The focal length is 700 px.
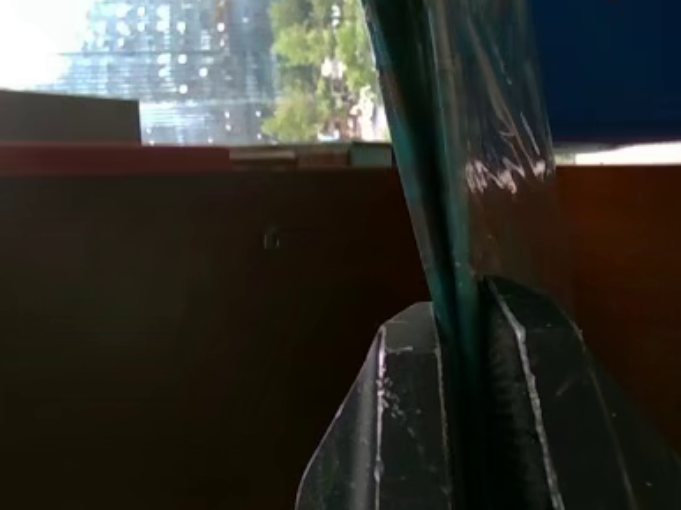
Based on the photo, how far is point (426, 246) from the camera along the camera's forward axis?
0.268 ft

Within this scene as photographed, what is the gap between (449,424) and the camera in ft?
0.22

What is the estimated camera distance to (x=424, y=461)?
0.207 ft

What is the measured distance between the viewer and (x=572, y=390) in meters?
0.07

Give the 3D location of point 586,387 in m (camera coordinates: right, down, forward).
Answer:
(0.024, 0.013, 0.066)

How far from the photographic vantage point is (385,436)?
65 millimetres

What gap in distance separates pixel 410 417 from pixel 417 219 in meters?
0.03

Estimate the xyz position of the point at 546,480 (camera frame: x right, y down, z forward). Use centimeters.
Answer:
(1.9, 2.0, 6.1)

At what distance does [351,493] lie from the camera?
0.06 meters

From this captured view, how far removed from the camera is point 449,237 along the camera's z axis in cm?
8.1

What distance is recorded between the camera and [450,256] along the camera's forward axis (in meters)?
0.08

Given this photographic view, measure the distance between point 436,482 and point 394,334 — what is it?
0.02 meters

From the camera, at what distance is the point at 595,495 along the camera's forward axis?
58 millimetres

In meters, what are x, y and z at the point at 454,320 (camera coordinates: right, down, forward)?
(0.013, 0.008, 0.080)
